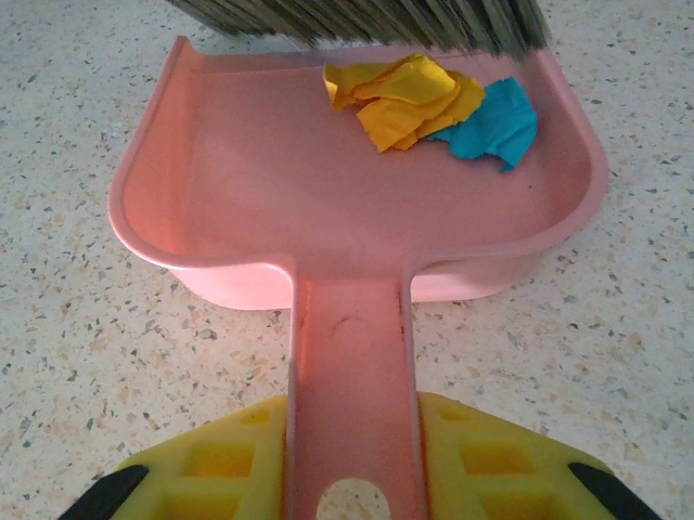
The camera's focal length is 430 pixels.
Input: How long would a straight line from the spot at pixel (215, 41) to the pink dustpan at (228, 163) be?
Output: 8.1 centimeters
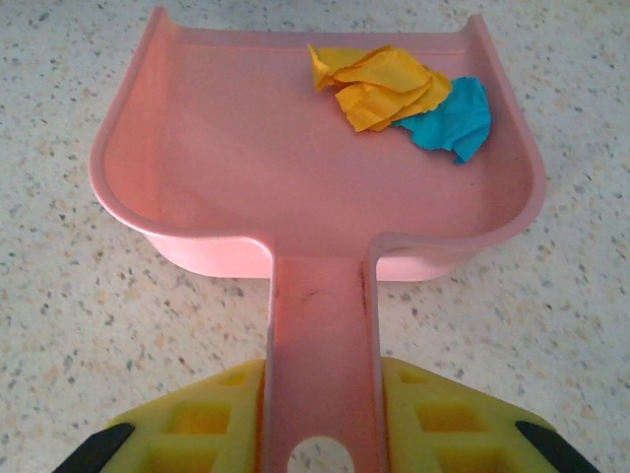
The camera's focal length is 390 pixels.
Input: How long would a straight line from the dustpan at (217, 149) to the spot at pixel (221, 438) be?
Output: 11.4 centimeters
